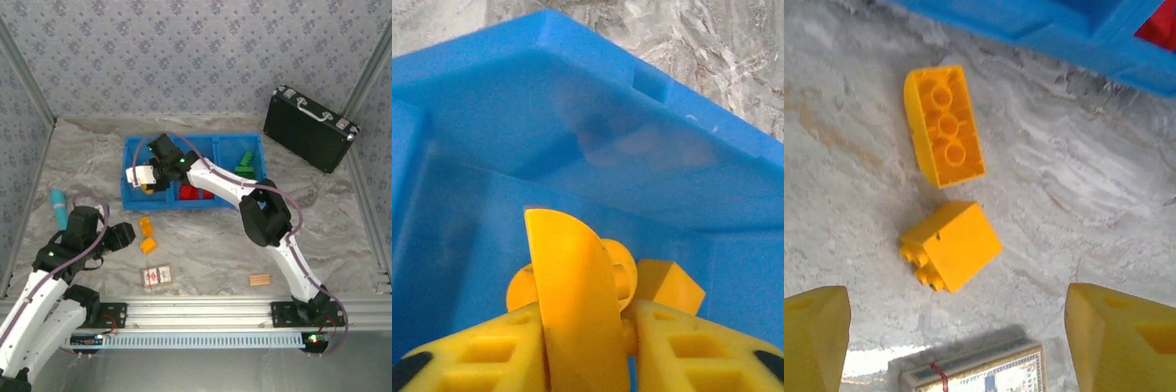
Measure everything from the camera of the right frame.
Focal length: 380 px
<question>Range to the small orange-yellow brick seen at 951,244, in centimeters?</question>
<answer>About 19.2 cm</answer>
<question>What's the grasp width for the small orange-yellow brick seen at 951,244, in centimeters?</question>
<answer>About 5.0 cm</answer>
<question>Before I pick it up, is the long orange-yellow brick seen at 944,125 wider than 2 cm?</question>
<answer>Yes</answer>
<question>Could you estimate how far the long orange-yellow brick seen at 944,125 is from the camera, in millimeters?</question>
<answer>About 211 mm</answer>
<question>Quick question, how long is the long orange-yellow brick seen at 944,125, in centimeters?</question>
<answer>About 6.4 cm</answer>
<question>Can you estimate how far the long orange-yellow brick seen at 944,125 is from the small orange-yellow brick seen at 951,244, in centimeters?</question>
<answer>About 6.6 cm</answer>
